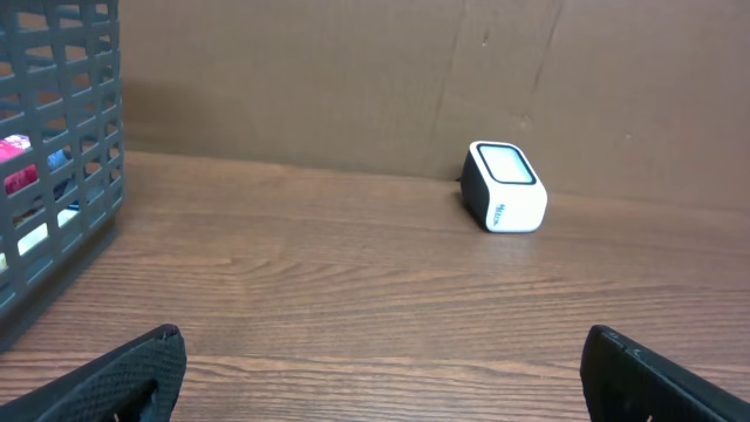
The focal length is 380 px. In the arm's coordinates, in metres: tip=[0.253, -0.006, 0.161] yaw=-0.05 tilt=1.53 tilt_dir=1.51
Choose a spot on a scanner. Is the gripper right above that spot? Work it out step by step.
Scanner: pixel (505, 186)
Spot straight below the gripper: below the image
Gap right in the image ≈ 0.192 m
Gap up in the image ≈ 0.388 m
Image right, in the arm's axes = (cos(yaw), sin(yaw)) = (cos(-0.05), sin(-0.05)) = (0.999, -0.050)
Image up, in the arm's axes = (-sin(yaw), cos(yaw)) = (0.050, 0.999)
Move = gap right × image right + gap up × image up = 0.192 × (0.999, -0.050) + 0.388 × (0.050, 0.999) = (0.211, 0.378) m
Target = tip + move = (0.253, -0.006) + (0.211, 0.378) = (0.464, 0.372) m
Distance to move = √(0.211² + 0.378²) = 0.433 m
Lined up (within 0.02 m)? 0.433 ≥ 0.02, so no
